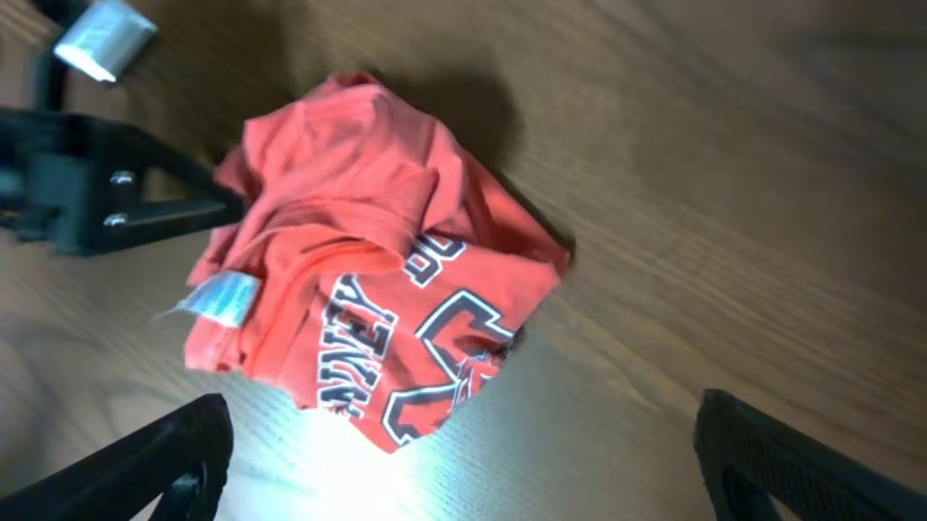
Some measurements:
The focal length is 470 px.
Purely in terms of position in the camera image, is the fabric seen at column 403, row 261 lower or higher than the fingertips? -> In the camera image, the fabric seen at column 403, row 261 appears higher than the fingertips.
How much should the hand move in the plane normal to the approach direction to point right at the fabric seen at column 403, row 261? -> Shift 0.033 m to the left and 0.041 m down.
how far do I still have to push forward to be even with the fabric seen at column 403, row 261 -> 0.169 m more.
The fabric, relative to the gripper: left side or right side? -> It's left for the fabric.
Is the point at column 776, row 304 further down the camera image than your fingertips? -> No.
